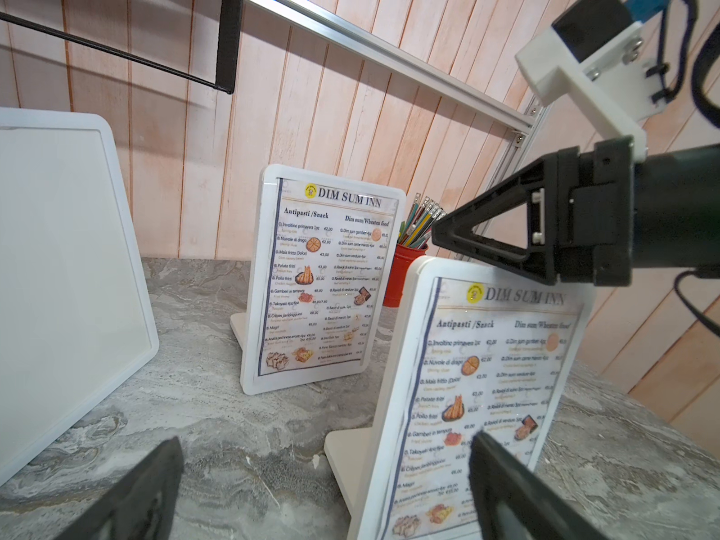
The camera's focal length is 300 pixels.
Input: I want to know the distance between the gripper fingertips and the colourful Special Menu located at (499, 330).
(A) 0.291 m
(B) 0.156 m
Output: B
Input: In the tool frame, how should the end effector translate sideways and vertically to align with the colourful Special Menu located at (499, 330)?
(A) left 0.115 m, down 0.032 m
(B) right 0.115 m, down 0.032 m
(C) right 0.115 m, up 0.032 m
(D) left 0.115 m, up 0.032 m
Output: B
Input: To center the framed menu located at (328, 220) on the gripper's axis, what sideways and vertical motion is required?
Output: Right 0.003 m, up 0.004 m.
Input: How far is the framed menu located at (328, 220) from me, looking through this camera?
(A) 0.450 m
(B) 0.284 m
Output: B
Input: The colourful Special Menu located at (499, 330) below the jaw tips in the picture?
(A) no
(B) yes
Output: A
